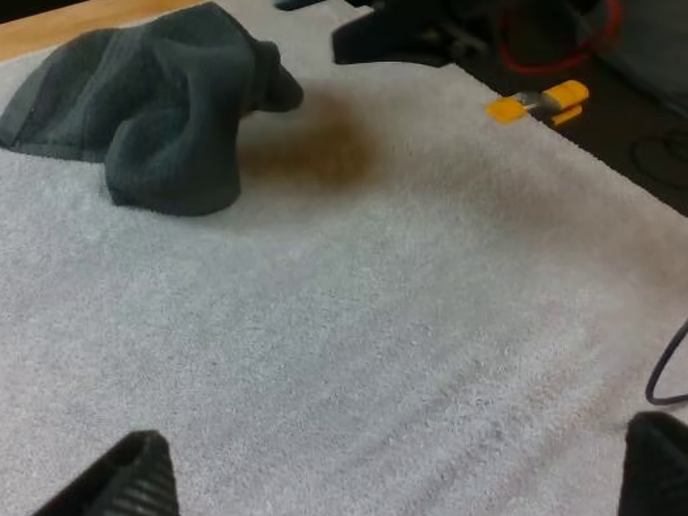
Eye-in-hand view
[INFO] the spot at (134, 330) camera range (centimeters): 50.4
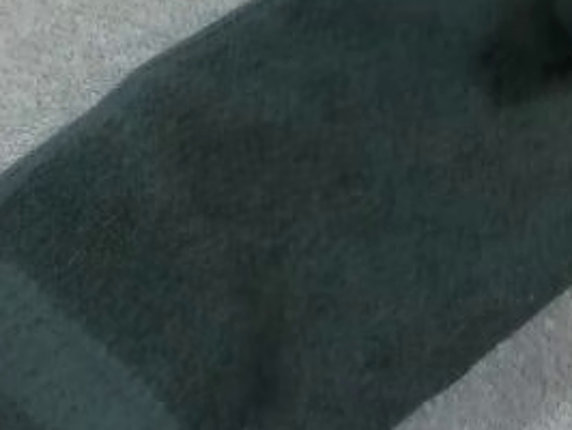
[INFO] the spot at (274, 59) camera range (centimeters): 44.4
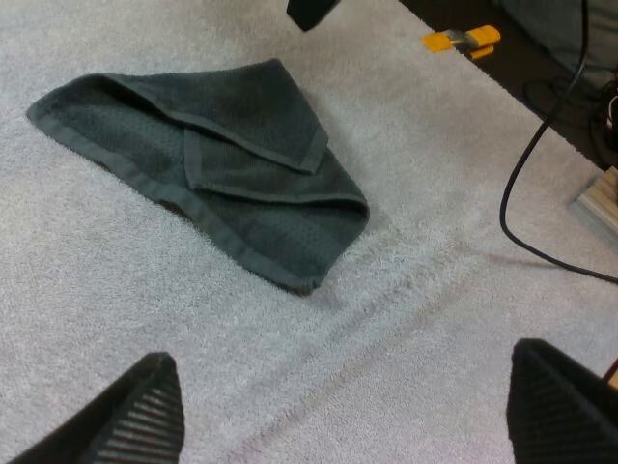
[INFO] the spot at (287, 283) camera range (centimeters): 46.0
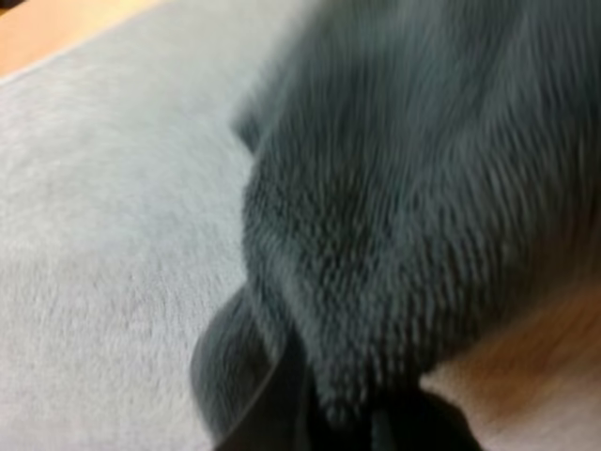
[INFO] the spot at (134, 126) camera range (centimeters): 33.9
